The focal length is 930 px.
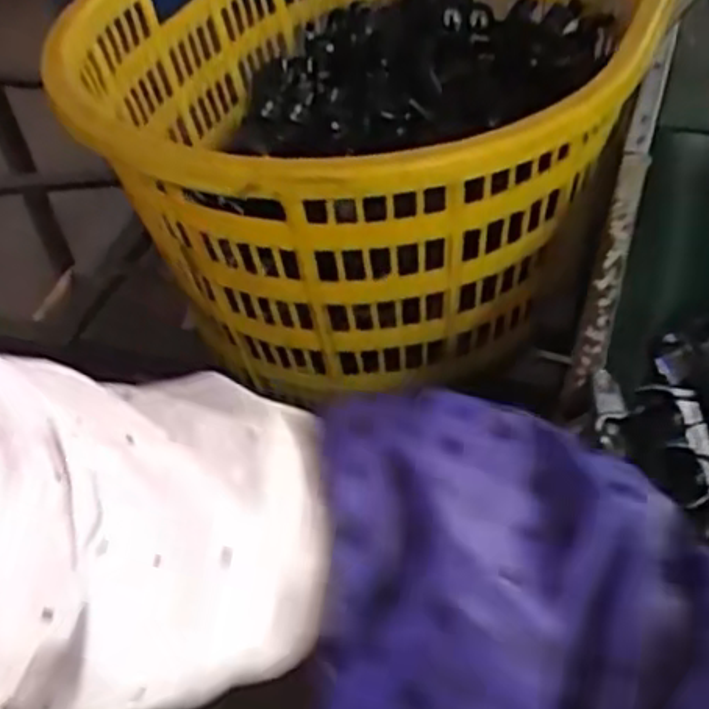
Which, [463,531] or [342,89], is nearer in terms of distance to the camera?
[463,531]

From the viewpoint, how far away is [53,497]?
0.241 meters

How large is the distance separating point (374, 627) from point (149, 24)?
81.5 cm

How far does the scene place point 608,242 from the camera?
63.0 centimetres

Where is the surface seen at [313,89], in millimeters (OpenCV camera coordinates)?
(-44, -294, 1053)

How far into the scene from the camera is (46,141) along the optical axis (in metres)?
1.489

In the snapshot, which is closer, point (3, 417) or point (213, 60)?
point (3, 417)

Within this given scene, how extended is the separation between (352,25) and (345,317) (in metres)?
0.500

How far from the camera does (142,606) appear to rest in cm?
24.8

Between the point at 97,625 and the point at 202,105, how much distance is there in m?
0.833

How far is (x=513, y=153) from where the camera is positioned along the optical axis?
1.951 feet

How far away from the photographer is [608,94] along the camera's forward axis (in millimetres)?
642

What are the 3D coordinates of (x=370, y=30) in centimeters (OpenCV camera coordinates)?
(2.1, -37.2, 108.3)

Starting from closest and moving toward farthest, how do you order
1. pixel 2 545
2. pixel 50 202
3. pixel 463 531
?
1. pixel 2 545
2. pixel 463 531
3. pixel 50 202

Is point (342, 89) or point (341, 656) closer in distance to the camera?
point (341, 656)

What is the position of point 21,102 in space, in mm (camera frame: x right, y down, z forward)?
(-514, -391, 1519)

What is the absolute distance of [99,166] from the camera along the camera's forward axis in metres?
1.416

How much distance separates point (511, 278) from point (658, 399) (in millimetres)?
318

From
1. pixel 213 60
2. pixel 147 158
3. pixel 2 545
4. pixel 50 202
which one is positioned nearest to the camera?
pixel 2 545

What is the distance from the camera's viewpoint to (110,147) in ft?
2.182

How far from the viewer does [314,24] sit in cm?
109.4

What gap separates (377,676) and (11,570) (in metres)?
0.103

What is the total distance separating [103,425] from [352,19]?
36.24 inches
